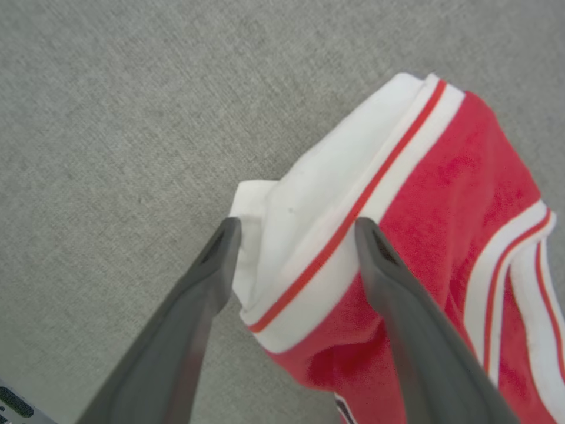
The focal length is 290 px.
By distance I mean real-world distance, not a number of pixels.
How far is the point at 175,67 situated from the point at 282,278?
9.4 cm

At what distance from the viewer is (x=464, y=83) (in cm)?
12.6

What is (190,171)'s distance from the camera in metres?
0.125

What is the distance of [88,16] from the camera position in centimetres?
11.0

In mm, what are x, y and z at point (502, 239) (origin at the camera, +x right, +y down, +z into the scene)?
(101, 13, 125)

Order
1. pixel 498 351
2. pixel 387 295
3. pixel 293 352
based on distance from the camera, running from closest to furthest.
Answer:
pixel 387 295, pixel 293 352, pixel 498 351

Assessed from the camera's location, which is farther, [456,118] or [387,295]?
[456,118]

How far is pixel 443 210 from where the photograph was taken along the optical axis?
0.113m

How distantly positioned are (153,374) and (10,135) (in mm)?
125

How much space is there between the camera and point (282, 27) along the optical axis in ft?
0.378

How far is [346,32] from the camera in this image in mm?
117

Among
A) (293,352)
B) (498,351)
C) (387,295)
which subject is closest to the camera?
(387,295)

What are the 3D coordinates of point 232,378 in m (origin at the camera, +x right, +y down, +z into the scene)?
(-0.026, 0.088, 0.153)

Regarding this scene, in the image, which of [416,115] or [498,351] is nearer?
[416,115]

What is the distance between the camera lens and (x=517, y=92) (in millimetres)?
130

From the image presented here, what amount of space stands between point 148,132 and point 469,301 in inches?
6.29

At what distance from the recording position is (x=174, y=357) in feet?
0.206

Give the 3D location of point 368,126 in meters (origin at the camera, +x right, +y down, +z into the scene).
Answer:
(0.035, -0.035, 0.114)

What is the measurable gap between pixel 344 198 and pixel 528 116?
11.0 cm

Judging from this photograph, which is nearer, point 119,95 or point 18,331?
point 119,95

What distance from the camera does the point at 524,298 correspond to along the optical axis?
0.444 feet

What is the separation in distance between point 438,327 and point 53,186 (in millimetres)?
153

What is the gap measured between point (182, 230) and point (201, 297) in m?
0.061
